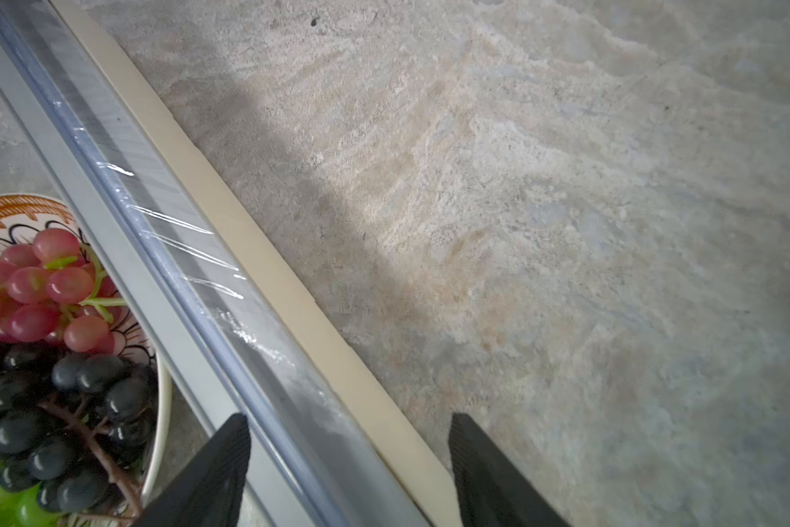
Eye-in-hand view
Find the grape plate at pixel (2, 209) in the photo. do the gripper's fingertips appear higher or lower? In the photo, the gripper's fingertips appear lower than the grape plate at pixel (2, 209).
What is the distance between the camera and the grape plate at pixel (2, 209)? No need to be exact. The range from the camera to the grape plate at pixel (2, 209) is 7 in.
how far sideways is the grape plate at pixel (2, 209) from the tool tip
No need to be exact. The left/right gap between the gripper fingers and the grape plate at pixel (2, 209) measures 8 in left.
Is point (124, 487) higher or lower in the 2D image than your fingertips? In the 2D image, point (124, 487) appears lower than the fingertips.
